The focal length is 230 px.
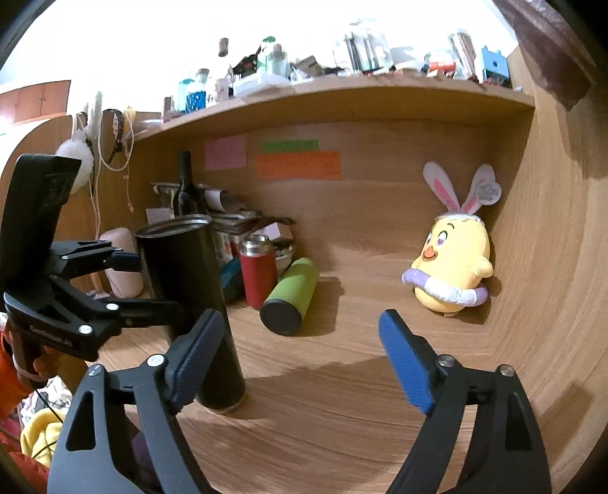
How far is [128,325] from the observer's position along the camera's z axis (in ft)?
0.359

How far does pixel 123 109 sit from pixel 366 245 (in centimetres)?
68.9

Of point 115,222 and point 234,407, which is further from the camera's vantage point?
point 115,222

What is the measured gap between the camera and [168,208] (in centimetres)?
50.6

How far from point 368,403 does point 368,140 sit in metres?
0.467

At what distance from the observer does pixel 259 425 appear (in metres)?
0.201

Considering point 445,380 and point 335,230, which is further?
point 335,230

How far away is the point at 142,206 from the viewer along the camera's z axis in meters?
0.512

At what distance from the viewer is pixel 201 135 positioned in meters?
0.516

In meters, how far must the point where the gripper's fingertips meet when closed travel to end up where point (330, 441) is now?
0.168

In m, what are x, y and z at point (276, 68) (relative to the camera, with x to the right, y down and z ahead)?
(-0.043, -0.352, 0.348)

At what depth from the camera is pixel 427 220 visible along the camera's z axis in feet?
1.458

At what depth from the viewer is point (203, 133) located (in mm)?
495

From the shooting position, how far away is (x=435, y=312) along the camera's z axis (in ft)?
1.217

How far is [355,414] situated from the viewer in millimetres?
210

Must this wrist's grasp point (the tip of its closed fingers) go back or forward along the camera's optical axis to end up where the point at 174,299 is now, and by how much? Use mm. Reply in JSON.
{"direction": "forward", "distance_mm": 20}

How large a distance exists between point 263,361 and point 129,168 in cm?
54.5

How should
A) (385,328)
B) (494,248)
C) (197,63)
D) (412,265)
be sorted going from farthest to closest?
1. (197,63)
2. (412,265)
3. (494,248)
4. (385,328)

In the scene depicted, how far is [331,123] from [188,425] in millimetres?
578

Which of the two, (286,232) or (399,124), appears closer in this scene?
(399,124)

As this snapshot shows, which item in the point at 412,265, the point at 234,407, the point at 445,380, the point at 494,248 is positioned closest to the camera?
the point at 445,380

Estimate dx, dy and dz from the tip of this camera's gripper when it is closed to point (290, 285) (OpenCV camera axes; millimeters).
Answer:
(-15, 18, 245)

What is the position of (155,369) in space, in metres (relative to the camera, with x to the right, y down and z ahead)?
(-0.052, 0.043, 0.066)

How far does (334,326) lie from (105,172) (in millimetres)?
596

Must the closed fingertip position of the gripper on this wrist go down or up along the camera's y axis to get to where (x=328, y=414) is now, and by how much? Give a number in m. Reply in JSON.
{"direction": "down", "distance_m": 0.144}

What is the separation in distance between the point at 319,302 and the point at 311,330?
3.17 inches

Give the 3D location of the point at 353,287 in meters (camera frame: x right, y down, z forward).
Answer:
(0.115, 0.076, 0.479)
